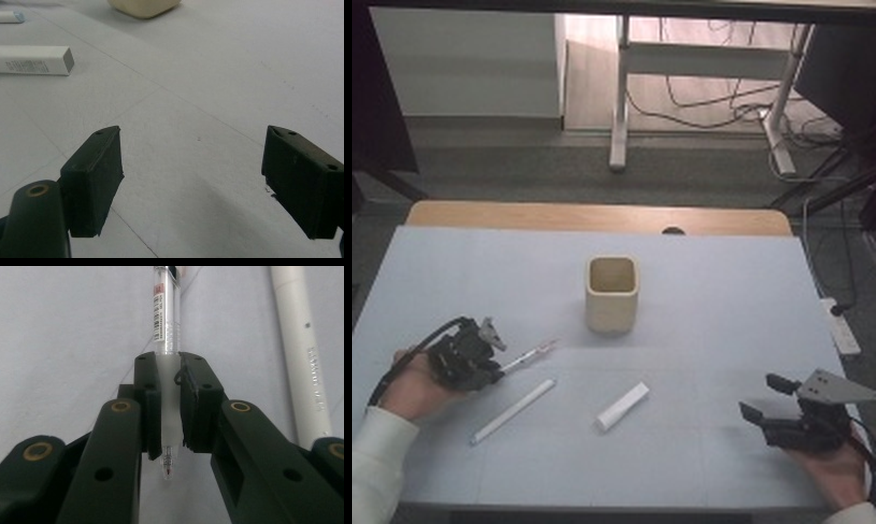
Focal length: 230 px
Checking: how far is pixel (x=234, y=313) from my camera right now in inches?
Answer:
4.6 in
Checking: how far is pixel (x=312, y=354) from my camera right now in inches?
Answer:
4.2 in
Checking: how far is pixel (x=280, y=291) from my camera right now in inches?
Answer:
4.3 in
Checking: how far is pixel (x=56, y=391) from my camera right now in inches?
Answer:
4.5 in
